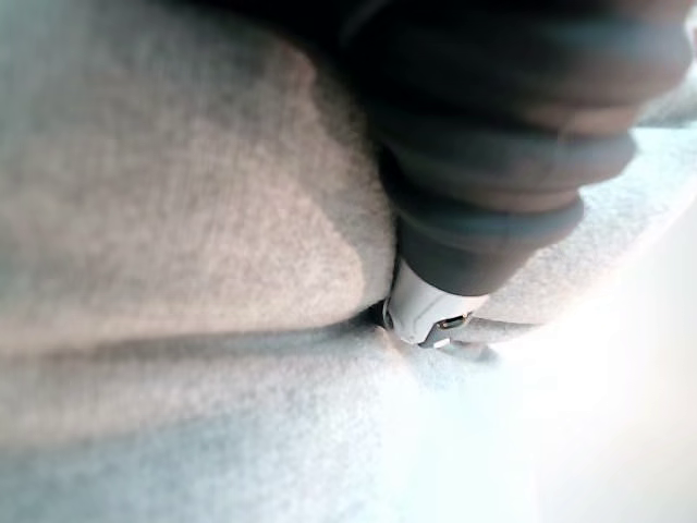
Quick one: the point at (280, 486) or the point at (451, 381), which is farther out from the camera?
point at (451, 381)
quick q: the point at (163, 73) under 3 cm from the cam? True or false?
false
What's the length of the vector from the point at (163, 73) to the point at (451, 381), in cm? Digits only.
10.4
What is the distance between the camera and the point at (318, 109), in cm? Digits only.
6.1
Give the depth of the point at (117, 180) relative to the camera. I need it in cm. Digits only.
5.5
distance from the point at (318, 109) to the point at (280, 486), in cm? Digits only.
7.6
